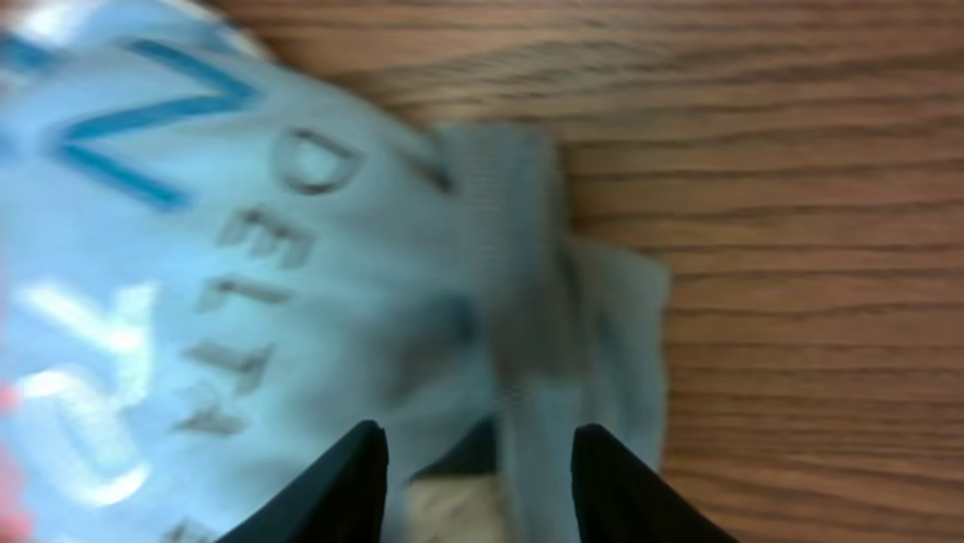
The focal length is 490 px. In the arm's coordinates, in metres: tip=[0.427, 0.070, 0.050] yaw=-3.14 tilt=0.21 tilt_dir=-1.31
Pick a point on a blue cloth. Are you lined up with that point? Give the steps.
Blue cloth: at (298, 269)
Spot straight below the gripper: (481, 408)
Gap right in the image ≈ -0.037 m
Gap up in the image ≈ 0.033 m
Image right, in the arm's axes = (cos(yaw), sin(yaw)) = (cos(-3.14), sin(-3.14)) = (-1.000, -0.002)
Image up, in the arm's axes = (-sin(yaw), cos(yaw)) = (0.002, -1.000)
Move = gap right × image right + gap up × image up = -0.037 × (-1.000, -0.002) + 0.033 × (0.002, -1.000) = (0.037, -0.033) m
Target = tip + move = (0.427, 0.070) + (0.037, -0.033) = (0.464, 0.037) m
Distance to move = √(0.037² + (-0.033)²) = 0.050 m
Lined up (within 0.02 m)? 0.050 ≥ 0.02, so no
